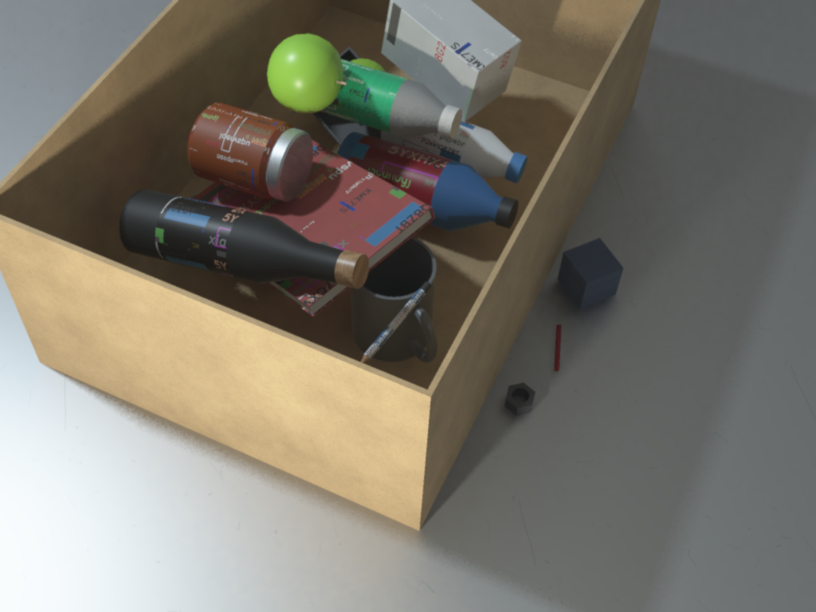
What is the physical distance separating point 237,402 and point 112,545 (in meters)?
0.166

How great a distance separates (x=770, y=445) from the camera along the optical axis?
1030 mm

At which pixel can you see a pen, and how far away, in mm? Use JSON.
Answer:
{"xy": [396, 322], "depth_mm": 970}

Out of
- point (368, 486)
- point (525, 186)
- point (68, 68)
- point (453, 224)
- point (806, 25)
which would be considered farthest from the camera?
point (806, 25)

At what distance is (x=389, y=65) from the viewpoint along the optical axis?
1322 millimetres

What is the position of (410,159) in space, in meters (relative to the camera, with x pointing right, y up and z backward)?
(0.003, 0.147, -1.116)

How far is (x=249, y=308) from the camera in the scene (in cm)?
110.3

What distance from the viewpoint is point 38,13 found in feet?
4.478

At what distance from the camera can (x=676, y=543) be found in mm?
968

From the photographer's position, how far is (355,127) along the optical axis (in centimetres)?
122.4

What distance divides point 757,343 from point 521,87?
41.8cm

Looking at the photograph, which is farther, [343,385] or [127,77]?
[127,77]

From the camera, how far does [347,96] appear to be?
108.5 centimetres

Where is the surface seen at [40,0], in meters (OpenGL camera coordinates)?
(-0.458, 0.380, -1.380)

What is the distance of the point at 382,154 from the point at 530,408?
0.981 feet

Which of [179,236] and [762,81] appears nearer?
[179,236]

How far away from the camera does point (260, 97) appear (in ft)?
4.211

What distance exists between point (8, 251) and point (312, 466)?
12.30 inches
